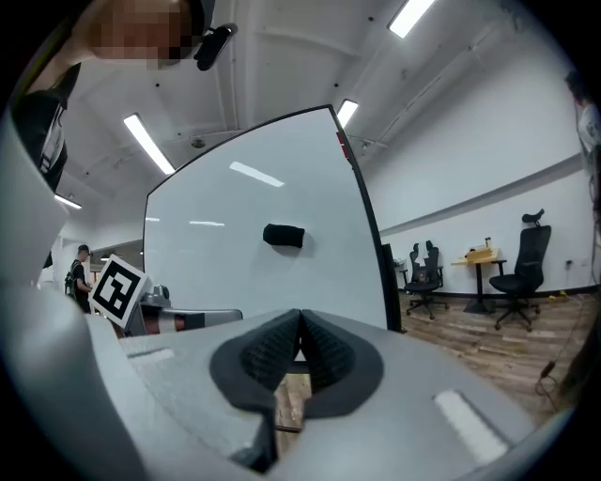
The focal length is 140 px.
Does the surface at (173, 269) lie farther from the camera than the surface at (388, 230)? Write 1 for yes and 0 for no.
0
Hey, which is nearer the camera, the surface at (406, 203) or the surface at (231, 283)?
surface at (231, 283)
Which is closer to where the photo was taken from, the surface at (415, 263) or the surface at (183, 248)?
surface at (183, 248)
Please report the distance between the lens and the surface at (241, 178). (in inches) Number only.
19.0
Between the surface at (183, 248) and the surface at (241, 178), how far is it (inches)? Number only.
15.2
